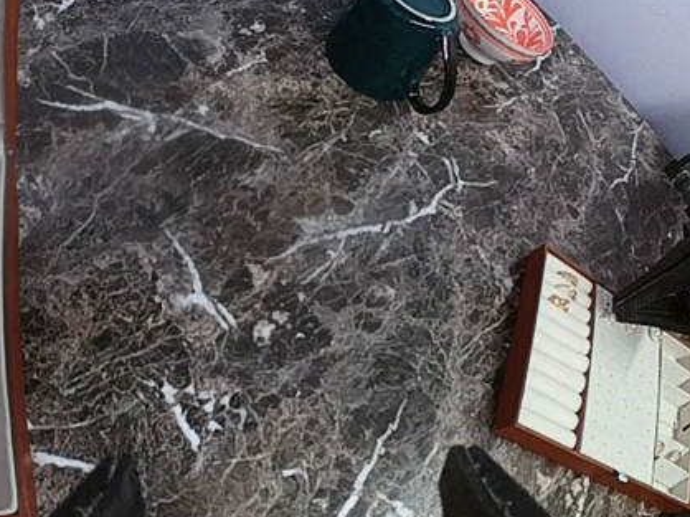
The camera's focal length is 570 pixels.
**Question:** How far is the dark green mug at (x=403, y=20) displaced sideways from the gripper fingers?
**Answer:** It comes to 8.6 centimetres right.

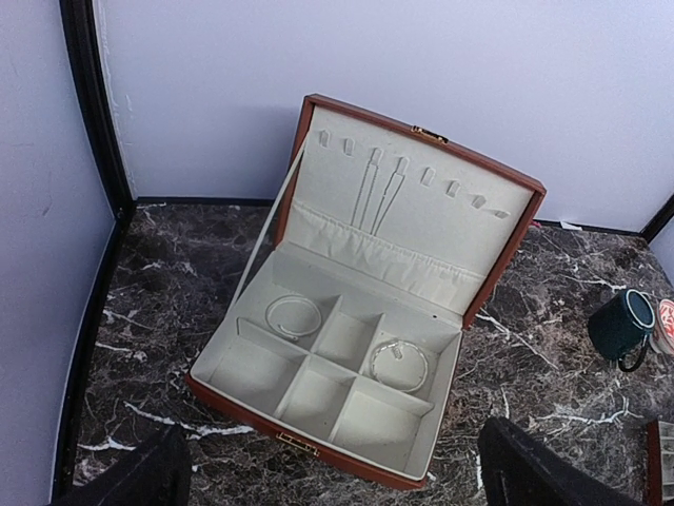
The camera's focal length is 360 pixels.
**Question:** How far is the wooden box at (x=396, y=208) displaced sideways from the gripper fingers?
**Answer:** It comes to 6.2 centimetres right.

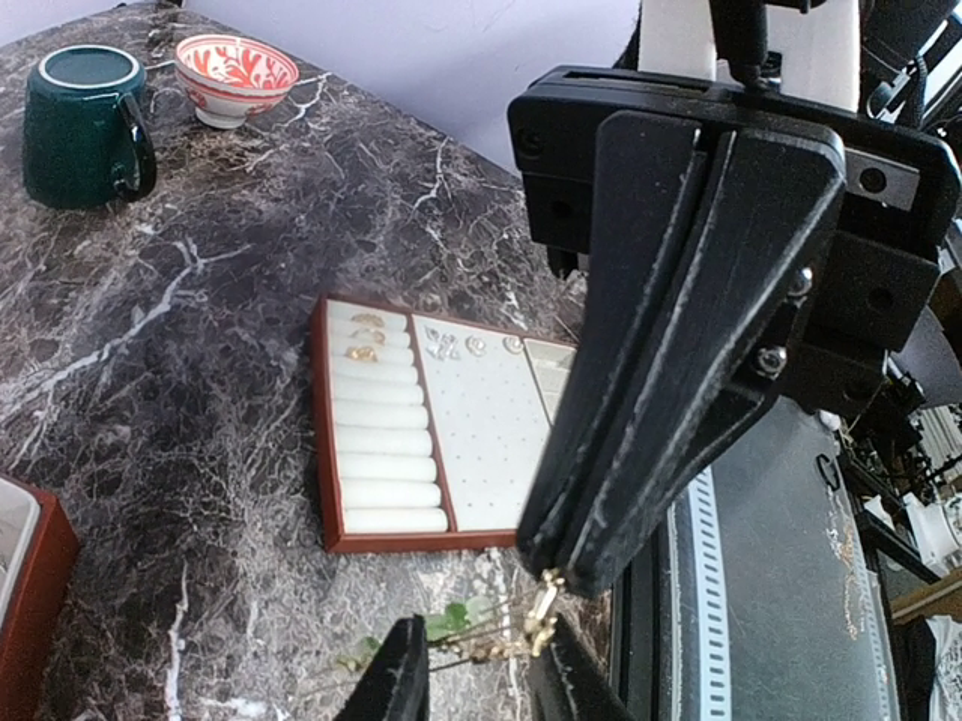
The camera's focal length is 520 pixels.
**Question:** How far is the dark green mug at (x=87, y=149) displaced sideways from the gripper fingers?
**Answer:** It comes to 23.8 centimetres left.

